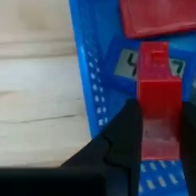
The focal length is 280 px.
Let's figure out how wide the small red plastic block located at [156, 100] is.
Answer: 0.6 inches
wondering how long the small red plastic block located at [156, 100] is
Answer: 1.8 inches
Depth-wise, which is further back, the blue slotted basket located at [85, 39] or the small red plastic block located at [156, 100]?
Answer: the blue slotted basket
